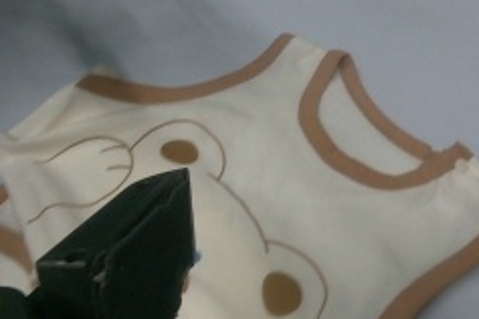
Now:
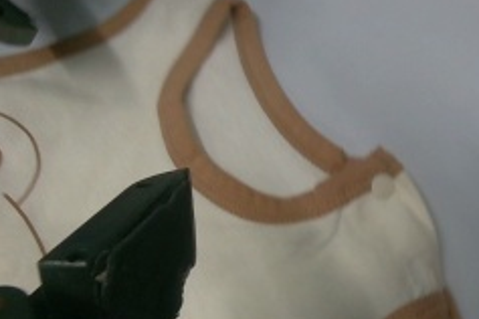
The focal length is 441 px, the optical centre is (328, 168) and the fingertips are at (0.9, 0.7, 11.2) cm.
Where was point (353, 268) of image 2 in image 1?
[449, 212]
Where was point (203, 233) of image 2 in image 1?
[345, 197]
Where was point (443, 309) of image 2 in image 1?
out of view
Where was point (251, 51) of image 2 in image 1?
[355, 87]
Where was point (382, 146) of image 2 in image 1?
[459, 141]
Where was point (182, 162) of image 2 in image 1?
[325, 154]
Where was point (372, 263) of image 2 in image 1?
[461, 209]
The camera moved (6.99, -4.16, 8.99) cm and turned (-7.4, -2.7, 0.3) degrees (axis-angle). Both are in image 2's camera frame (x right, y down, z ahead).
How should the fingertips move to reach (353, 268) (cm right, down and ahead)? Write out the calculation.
Same point in image 1: (449, 212)
Lens distortion: small
With the camera's turn undone = (449, 212) rotated by (7.4, 2.7, -0.3) degrees = (471, 154)
Disparity in x = 471 - 353 = 118 px
Pixels from centre = 471 - 328 = 143 px
Depth = (focal length * move right - pixels from centre * move ahead) / disparity = (441 * 6.99 - 143 * 8.99) / 118 = (3082.59 - 1285.57) / 118 = 1797.02 / 118 = 15.2 cm
Right of the camera = (x - centre x) * depth / focal length = (353 - 328) * 15.2 / 441 = 0.9 cm
Down from the camera = (y - centre y) * depth / focal length = (268 - 168) * 15.2 / 441 = 3.4 cm
From the fingertips = (right, down, depth) - fingertips = (0.9, 3.4, 15.2) - (0.9, 0.7, 11.2) = (0.0, 2.7, 4.0) cm
Between the fingers? no
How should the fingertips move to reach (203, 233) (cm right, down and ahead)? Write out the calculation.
Same point in image 1: (345, 197)
Lens distortion: small
With the camera's turn undone = (345, 197) rotated by (7.4, 2.7, -0.3) degrees = (366, 140)
Disparity in x = 366 - 203 = 163 px
Pixels from centre = 366 - 328 = 38 px
Depth = (focal length * move right - pixels from centre * move ahead) / disparity = (441 * 6.99 - 38 * 8.99) / 163 = (3082.59 - 341.62) / 163 = 2740.97 / 163 = 16.8 cm
Right of the camera = (x - centre x) * depth / focal length = (203 - 328) * 16.8 / 441 = -4.8 cm
Down from the camera = (y - centre y) * depth / focal length = (233 - 168) * 16.8 / 441 = 2.5 cm
From the fingertips = (right, down, depth) - fingertips = (-4.8, 2.5, 16.8) - (0.9, 0.7, 11.2) = (-5.7, 1.8, 5.6) cm
Between the fingers? no
